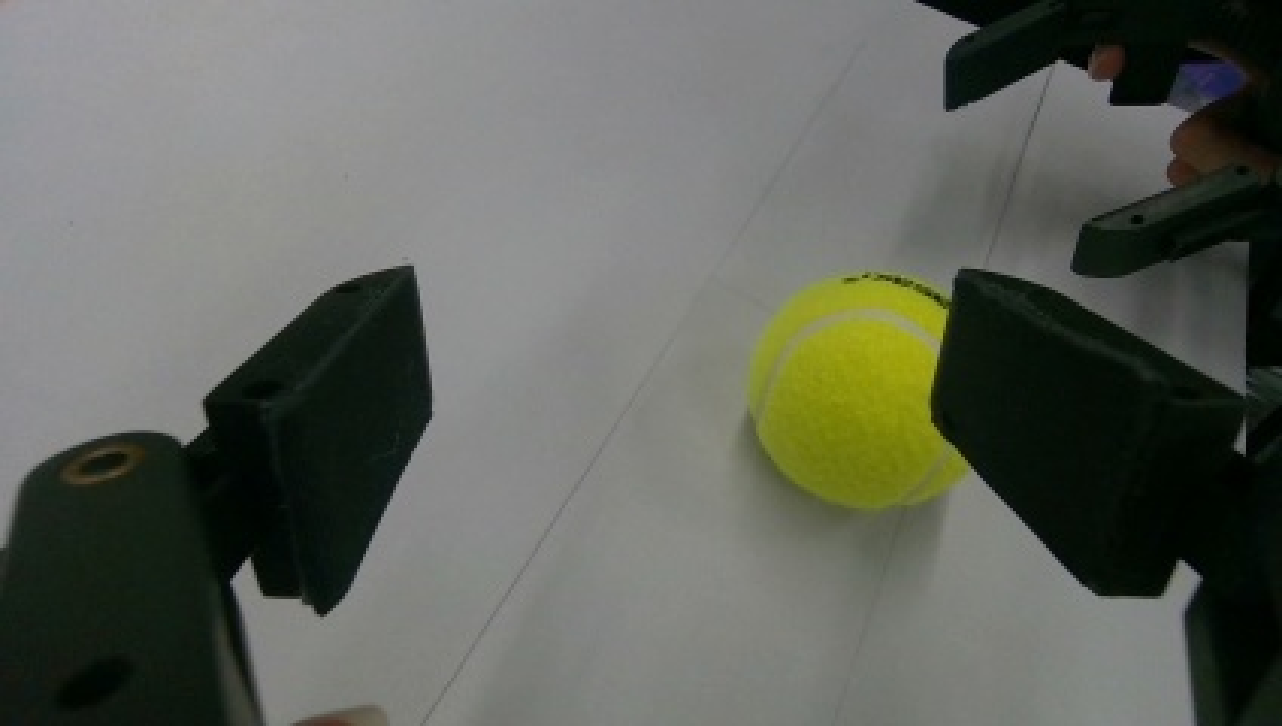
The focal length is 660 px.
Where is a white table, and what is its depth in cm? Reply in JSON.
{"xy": [455, 149], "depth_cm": 25.8}
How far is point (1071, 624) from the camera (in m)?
0.199
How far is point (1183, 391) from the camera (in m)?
0.066
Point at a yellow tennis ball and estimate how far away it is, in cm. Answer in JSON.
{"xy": [848, 391], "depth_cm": 16.2}
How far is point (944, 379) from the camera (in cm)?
10.0
